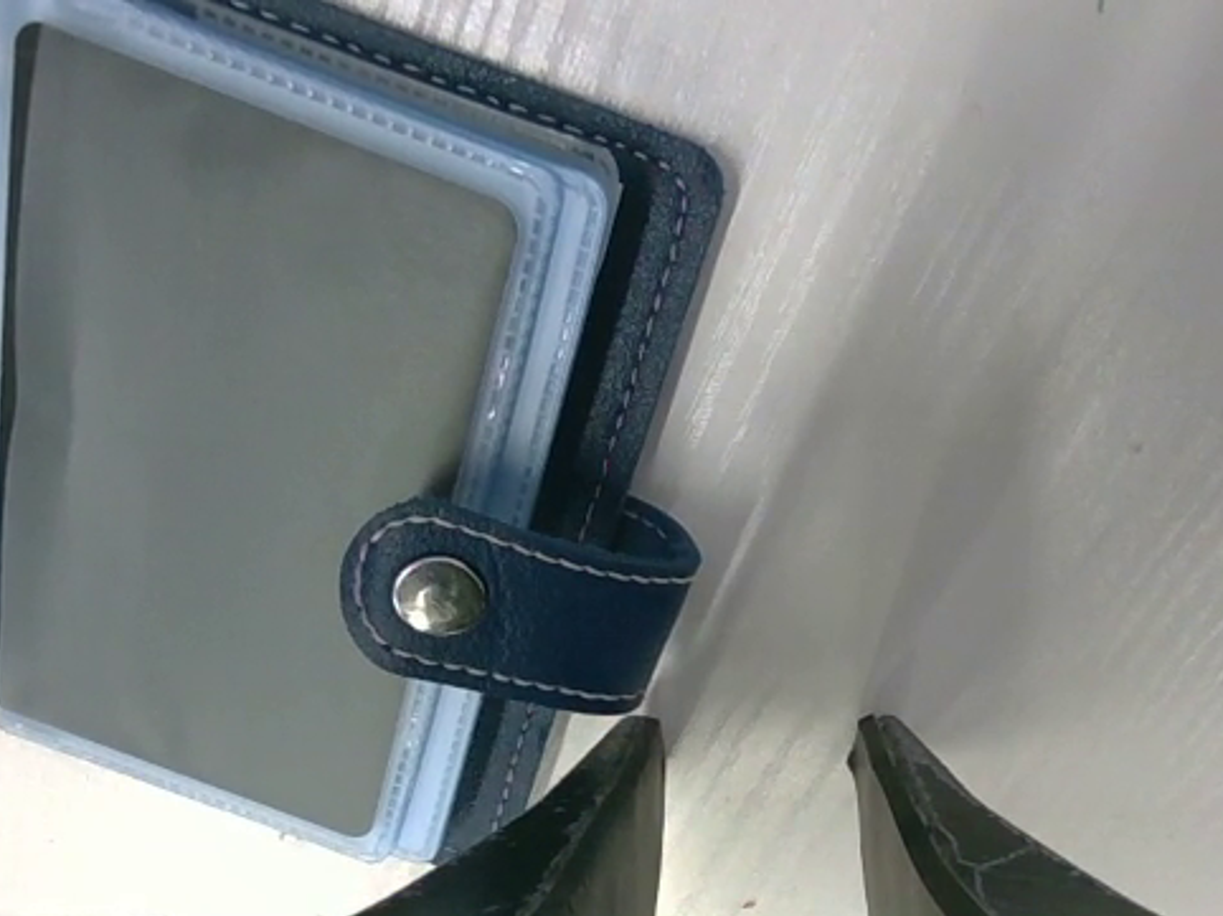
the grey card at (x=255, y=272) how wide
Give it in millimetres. Approx. 49 millimeters.
